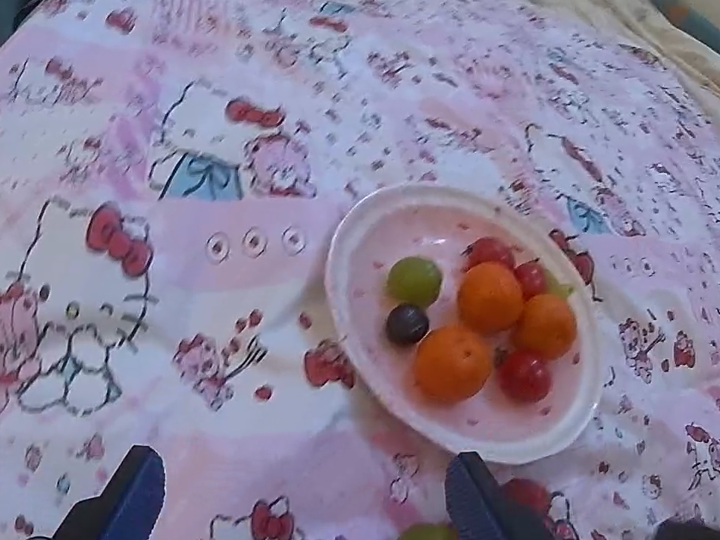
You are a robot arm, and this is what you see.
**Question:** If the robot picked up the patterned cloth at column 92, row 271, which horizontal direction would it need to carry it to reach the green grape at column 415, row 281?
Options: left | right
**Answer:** right

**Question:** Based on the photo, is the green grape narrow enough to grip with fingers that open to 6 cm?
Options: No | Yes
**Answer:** Yes

